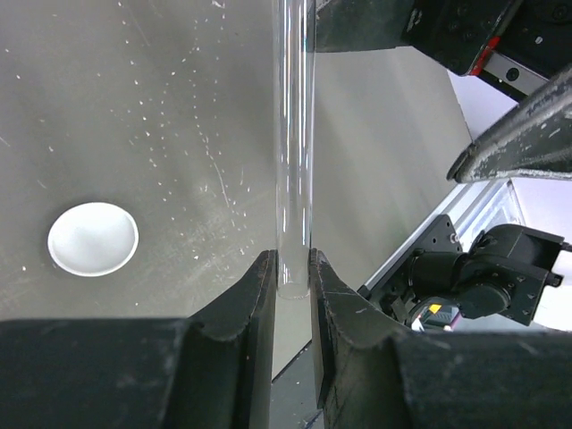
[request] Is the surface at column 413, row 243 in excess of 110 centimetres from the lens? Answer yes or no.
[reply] no
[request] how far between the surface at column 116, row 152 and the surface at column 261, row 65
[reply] approx. 15.7 centimetres
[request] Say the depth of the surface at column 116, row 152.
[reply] approx. 25.2 centimetres
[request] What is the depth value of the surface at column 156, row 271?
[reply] approx. 26.3 centimetres
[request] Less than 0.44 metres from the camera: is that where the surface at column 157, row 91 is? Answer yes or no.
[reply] yes
